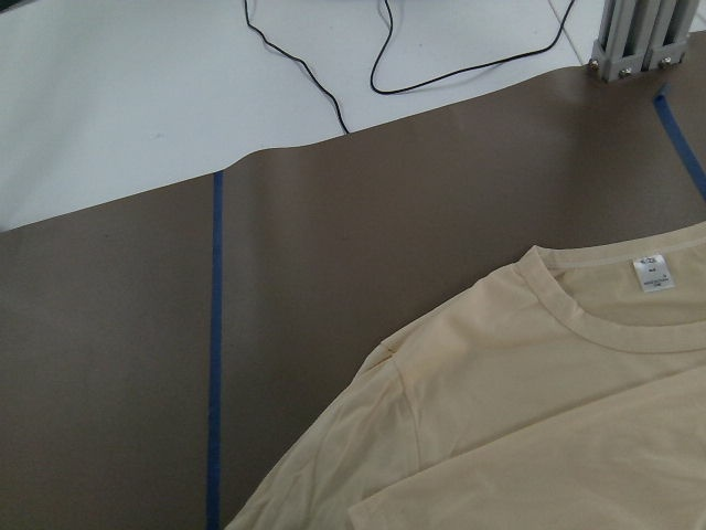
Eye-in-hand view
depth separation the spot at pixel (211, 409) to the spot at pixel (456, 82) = 23.6 cm
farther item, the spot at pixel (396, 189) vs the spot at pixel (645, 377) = the spot at pixel (396, 189)
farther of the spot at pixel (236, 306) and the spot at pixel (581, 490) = the spot at pixel (236, 306)
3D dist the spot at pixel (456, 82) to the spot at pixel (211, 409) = 47.7 cm
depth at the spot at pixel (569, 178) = 41.3 cm
